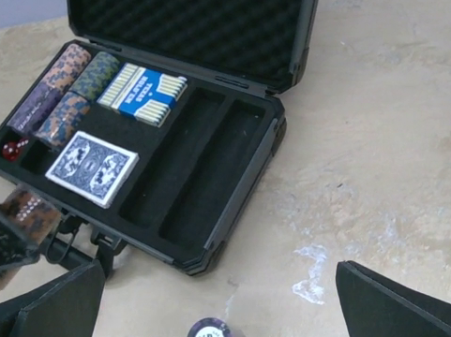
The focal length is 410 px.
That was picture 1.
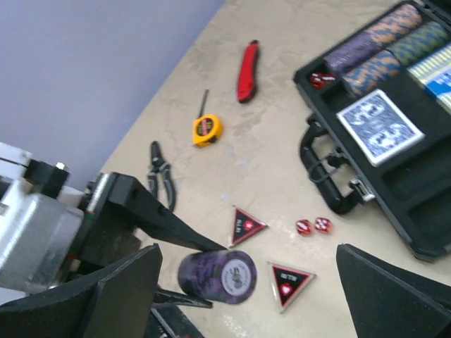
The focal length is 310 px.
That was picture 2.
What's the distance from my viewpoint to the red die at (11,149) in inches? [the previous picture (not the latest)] 19.9 inches
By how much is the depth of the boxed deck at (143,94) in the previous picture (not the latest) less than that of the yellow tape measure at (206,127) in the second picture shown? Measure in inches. 3.9 inches
